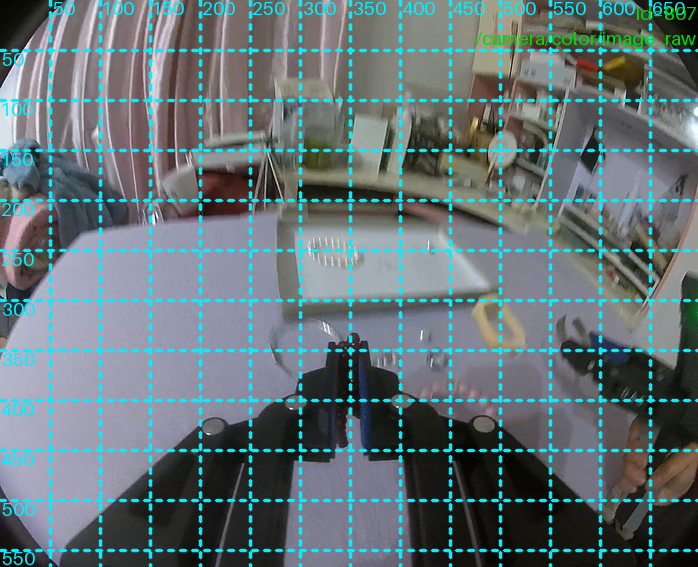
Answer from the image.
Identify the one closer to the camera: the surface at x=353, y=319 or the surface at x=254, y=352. Of the surface at x=353, y=319 and the surface at x=254, y=352, the shallower in depth is the surface at x=254, y=352.
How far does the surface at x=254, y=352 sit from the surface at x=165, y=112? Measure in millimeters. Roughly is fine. The actual distance between the surface at x=165, y=112 and the surface at x=254, y=352 is close to 1002 mm.
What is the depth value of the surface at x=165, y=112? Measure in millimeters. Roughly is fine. The depth of the surface at x=165, y=112 is 658 mm.
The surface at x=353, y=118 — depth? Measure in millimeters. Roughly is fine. The surface at x=353, y=118 appears at a camera distance of 750 mm.
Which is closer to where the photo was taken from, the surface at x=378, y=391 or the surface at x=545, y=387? Comparing the surface at x=378, y=391 with the surface at x=545, y=387, the nearer to the camera is the surface at x=378, y=391.
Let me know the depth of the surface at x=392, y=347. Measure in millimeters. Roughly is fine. From the lens, the surface at x=392, y=347 is about 270 mm away.
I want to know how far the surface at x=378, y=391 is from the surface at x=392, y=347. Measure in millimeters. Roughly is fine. Between the surface at x=378, y=391 and the surface at x=392, y=347, the distance is 196 mm.
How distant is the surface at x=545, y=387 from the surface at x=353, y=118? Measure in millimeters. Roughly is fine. The distance separating the surface at x=353, y=118 and the surface at x=545, y=387 is roughly 866 mm.
